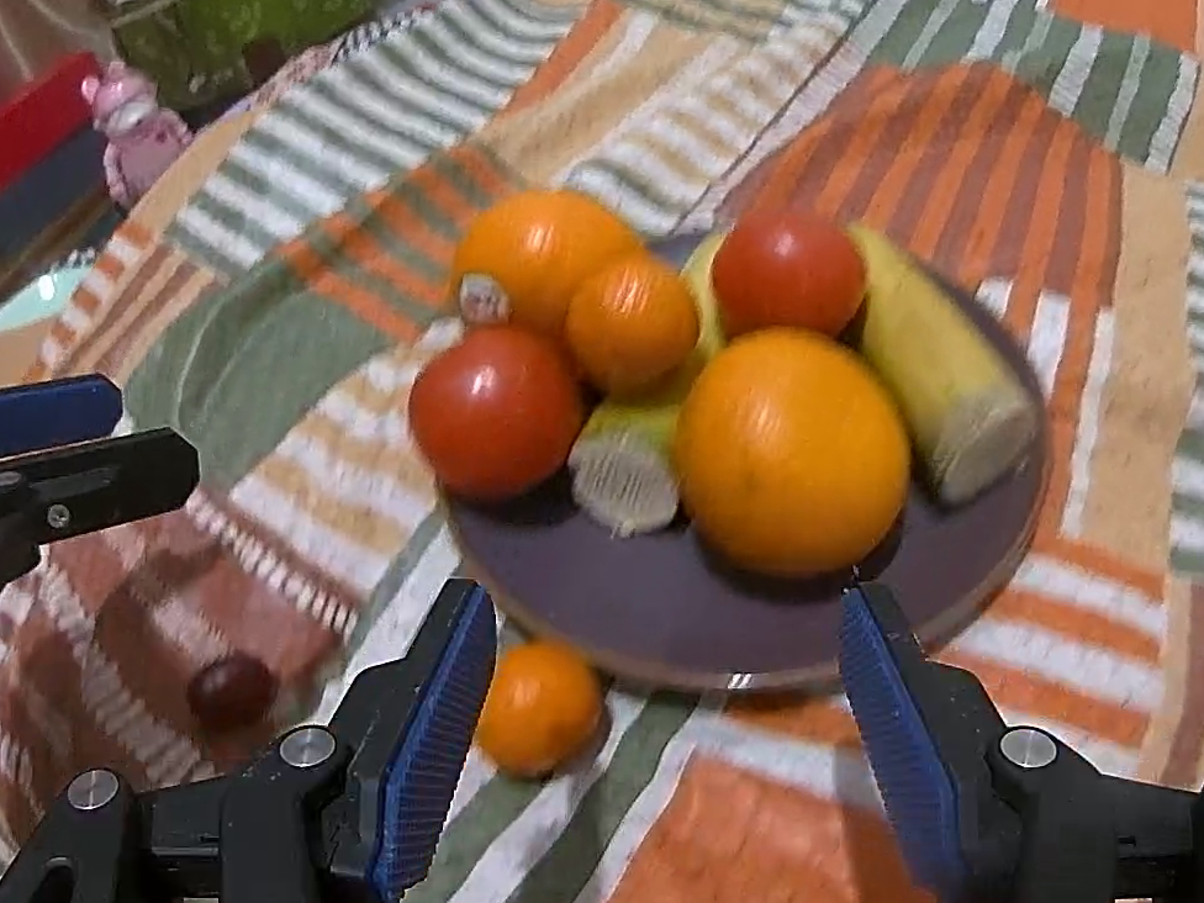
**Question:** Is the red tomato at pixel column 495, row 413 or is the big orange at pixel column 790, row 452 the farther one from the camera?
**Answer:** The red tomato.

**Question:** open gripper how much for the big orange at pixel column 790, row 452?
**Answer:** 6 cm.

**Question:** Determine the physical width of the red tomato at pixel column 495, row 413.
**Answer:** 5 cm.

